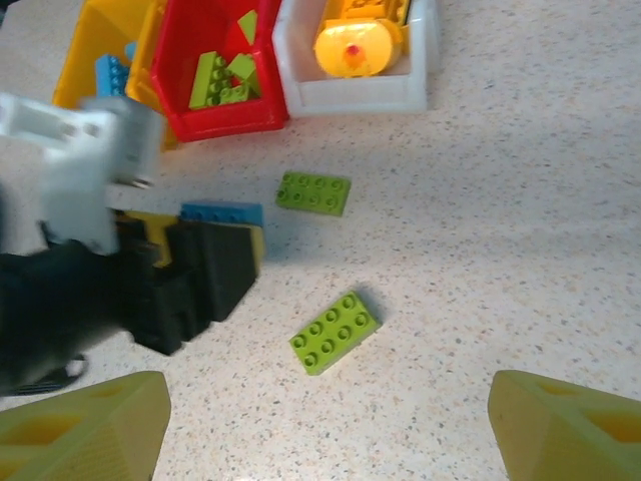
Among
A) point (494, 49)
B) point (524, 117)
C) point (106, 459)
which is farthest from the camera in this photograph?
point (494, 49)

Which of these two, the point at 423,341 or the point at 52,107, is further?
the point at 423,341

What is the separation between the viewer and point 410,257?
0.303 metres

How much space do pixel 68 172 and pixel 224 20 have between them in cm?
33.7

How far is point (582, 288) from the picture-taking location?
254mm

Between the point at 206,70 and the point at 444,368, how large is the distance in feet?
1.163

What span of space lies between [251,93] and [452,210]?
0.229m

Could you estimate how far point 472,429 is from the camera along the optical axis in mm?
255

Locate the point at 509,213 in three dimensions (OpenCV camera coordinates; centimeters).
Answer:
(13.6, -2.2, 28.3)

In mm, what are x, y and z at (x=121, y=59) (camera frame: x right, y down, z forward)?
(-242, -223, 468)

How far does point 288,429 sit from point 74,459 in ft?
0.868

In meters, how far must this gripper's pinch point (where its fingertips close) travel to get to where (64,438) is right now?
0.053

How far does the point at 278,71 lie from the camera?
1.091 ft

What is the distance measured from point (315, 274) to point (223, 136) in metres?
0.188

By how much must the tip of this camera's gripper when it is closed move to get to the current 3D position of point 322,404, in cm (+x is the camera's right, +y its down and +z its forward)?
(-0.1, 8.7, 20.4)

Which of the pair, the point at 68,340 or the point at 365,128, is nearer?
the point at 68,340

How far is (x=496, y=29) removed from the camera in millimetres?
327

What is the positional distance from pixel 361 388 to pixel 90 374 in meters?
0.283

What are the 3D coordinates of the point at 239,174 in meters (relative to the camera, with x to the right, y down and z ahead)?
(-0.081, -0.069, 0.389)

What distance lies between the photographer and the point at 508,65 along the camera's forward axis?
31.4 cm

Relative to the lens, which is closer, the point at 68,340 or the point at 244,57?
the point at 68,340

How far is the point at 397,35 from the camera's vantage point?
0.997 feet

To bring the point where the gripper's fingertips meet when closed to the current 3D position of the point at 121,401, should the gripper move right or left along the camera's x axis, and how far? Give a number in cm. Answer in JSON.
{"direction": "left", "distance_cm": 4.0}

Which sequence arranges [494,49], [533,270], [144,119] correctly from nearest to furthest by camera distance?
[144,119] → [533,270] → [494,49]

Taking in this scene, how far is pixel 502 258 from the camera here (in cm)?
27.7

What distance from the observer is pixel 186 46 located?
392mm

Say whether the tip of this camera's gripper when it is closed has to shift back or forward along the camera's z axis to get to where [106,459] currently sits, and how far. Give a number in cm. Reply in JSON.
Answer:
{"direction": "back", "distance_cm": 2.4}
